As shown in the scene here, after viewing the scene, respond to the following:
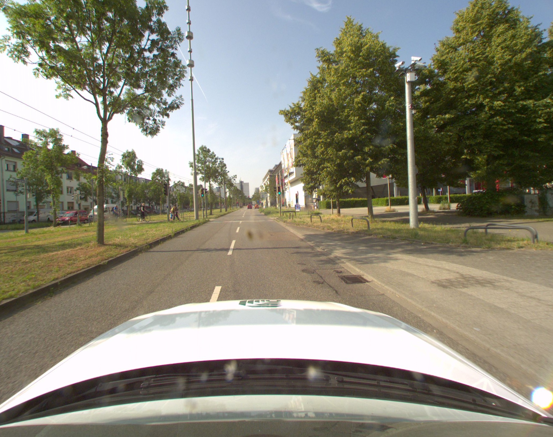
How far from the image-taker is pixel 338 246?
8893 millimetres

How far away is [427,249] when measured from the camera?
297 inches

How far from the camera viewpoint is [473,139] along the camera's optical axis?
14.0 m

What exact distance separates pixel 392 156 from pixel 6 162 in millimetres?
52879

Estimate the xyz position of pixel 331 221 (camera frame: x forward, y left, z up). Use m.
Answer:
(16.69, -3.41, -0.15)

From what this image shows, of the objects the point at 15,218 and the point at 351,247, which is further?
the point at 15,218

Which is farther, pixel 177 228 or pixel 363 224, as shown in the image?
pixel 177 228

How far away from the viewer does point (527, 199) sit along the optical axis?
48.7 ft

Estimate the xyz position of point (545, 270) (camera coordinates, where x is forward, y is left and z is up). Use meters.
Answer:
(5.31, -5.01, -0.93)

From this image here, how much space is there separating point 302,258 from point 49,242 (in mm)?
11364

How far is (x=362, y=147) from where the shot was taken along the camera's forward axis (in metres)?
14.0

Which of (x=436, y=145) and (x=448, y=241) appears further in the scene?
(x=436, y=145)

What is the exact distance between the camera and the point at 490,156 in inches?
605

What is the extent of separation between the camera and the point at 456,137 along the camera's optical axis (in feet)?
46.7

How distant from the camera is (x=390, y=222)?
14395 mm

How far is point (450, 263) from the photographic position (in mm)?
6166

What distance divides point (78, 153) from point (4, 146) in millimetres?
29590

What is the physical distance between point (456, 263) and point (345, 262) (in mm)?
2307

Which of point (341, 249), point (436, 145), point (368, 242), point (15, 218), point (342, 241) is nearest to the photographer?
point (341, 249)

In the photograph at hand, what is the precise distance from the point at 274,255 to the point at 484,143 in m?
13.5

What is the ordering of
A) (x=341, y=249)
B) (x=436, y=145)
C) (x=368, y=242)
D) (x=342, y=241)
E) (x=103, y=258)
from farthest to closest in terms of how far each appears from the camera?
(x=436, y=145)
(x=342, y=241)
(x=368, y=242)
(x=341, y=249)
(x=103, y=258)

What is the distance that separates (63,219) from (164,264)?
31.3 m

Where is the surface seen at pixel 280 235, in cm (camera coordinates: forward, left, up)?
(1221, -15, -79)
